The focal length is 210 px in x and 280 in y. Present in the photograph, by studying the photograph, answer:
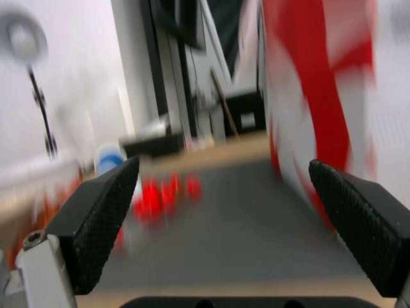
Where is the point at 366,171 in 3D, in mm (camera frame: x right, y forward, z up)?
(140, 181, -11)

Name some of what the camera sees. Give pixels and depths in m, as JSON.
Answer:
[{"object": "bag", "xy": [316, 86], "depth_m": 0.224}]

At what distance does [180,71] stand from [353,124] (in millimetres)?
1326

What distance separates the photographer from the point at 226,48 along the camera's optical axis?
1.292m

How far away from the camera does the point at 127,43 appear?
0.896m

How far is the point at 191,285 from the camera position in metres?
0.226

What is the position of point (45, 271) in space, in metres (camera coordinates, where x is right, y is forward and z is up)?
(-0.050, 0.063, -0.027)

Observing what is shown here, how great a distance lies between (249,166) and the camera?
514mm

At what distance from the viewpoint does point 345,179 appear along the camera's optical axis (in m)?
0.091

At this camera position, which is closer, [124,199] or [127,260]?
[124,199]

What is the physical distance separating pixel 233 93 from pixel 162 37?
1.800m

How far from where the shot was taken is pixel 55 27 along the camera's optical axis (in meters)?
0.863

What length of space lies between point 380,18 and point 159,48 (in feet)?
3.105

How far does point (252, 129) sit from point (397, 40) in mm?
2628

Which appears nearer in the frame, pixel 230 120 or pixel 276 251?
pixel 276 251

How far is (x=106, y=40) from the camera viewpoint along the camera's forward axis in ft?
2.733

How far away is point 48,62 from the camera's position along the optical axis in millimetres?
899

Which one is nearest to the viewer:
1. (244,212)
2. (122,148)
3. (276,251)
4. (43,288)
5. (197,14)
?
(43,288)
